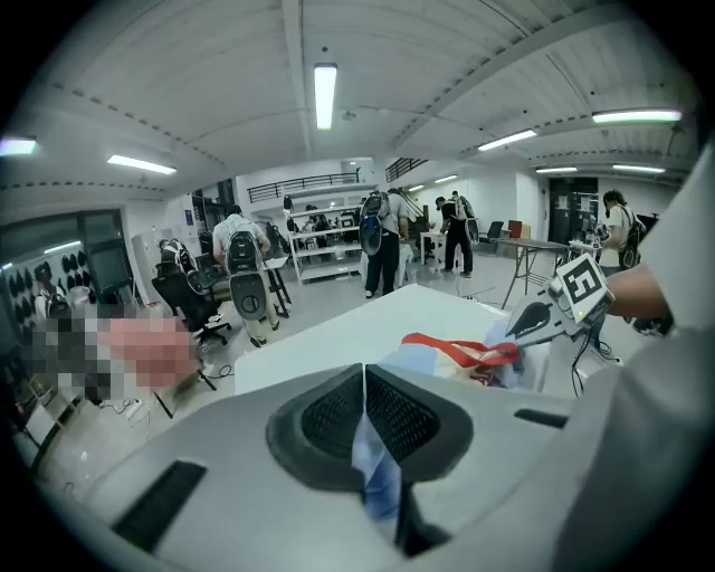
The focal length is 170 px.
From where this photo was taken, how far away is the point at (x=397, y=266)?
2.2 m
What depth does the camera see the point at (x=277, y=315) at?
2.2 m
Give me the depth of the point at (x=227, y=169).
2.6 m
